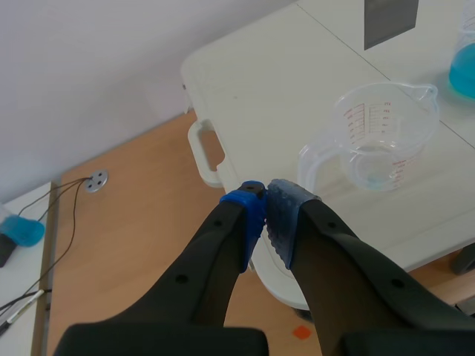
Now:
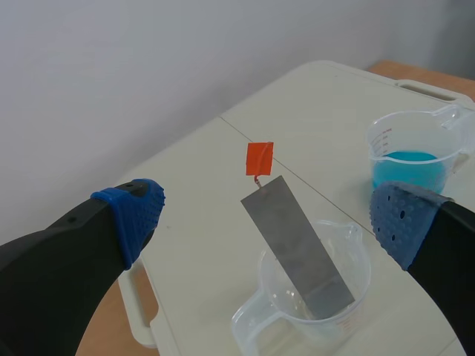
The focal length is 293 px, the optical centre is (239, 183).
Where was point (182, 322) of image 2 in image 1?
[245, 168]
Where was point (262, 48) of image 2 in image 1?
out of view
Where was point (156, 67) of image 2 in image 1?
out of view
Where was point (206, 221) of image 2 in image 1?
[273, 95]
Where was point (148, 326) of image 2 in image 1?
[214, 170]
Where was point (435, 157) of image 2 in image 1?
out of view
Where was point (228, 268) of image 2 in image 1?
[290, 134]
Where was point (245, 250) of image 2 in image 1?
[308, 121]
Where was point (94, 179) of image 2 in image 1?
[162, 57]
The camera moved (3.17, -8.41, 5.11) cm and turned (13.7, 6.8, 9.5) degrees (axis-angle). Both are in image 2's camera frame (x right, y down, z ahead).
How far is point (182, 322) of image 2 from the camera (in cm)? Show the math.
Match in image 1: (245, 168)
Lens distortion: small
Without the rotation = (245, 168) rotated by (-13.7, -6.8, -9.5) degrees = (213, 241)
Shift in y = 241 - 322 = -81 px
Pixels from centre = 241 - 183 = 58 px
Depth = (focal length × move down - pixels from centre × move ahead) / shift = (293 × (-8.41) - 58 × 5.11) / (-81) = (-2464.13 - 296.38) / (-81) = -2760.51 / (-81) = 34.1 cm
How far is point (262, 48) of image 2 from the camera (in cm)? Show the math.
Match in image 1: out of view, so can't triangulate
Estimated depth ≈ 74.3 cm
